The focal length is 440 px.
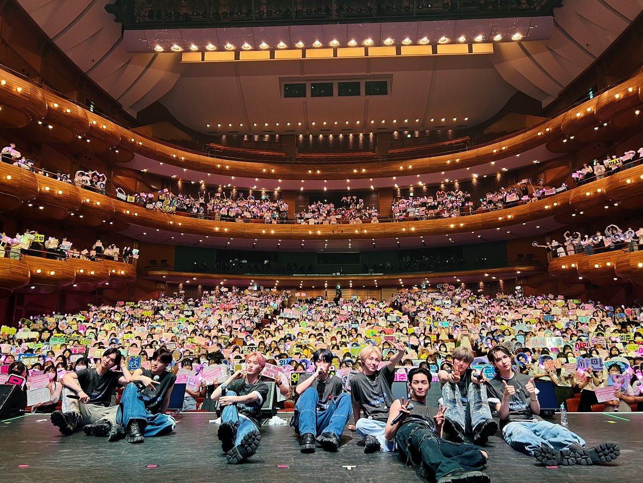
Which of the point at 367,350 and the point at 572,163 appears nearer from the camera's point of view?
the point at 367,350

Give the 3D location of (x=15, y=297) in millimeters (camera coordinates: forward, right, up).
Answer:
(20266, -14237, -2608)

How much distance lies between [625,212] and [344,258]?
721 inches

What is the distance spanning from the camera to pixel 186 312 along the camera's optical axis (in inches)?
759

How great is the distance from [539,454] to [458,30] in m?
23.9

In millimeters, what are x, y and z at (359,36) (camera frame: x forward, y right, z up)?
(23562, 2046, 11070)

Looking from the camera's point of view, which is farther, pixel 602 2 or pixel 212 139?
pixel 212 139

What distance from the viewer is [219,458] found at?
438cm

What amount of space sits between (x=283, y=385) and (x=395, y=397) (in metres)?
2.27

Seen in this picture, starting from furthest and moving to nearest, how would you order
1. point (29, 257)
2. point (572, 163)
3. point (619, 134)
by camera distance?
point (572, 163)
point (619, 134)
point (29, 257)

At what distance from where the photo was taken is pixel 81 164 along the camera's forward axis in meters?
25.3

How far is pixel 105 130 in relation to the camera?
74.8 feet

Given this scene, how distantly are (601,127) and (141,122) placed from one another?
28.3 meters

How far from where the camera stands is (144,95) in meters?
28.8

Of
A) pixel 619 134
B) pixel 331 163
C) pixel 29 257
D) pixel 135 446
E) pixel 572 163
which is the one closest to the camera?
pixel 135 446

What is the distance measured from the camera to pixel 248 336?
1435 centimetres

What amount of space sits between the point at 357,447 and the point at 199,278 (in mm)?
26717

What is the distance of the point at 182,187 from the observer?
3278cm

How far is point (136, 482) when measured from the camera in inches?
137

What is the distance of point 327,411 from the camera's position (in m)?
4.92

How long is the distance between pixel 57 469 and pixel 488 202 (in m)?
28.4

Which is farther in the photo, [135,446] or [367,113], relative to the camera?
[367,113]

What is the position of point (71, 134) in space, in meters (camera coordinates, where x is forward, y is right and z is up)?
(21.14, -12.14, 5.19)
